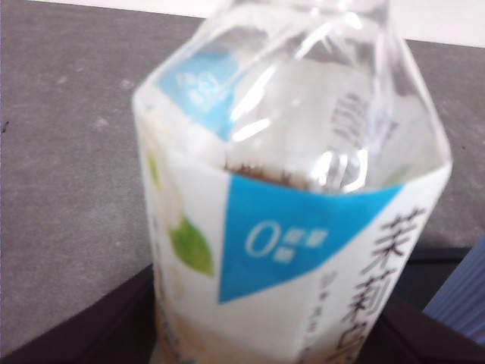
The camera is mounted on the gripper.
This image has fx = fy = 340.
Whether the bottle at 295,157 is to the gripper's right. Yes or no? Yes.
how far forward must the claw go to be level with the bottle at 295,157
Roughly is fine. 0.08 meters or so.
